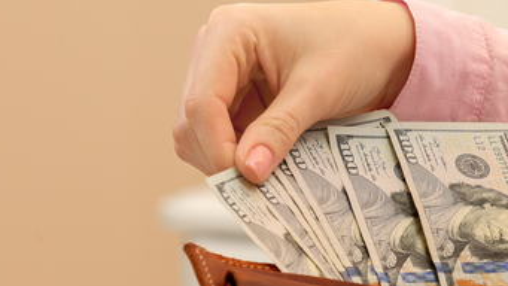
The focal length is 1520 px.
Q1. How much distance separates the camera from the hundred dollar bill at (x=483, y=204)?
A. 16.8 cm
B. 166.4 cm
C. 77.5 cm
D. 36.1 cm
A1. C. 77.5 cm

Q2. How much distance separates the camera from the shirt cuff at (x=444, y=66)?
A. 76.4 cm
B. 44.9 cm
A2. A. 76.4 cm

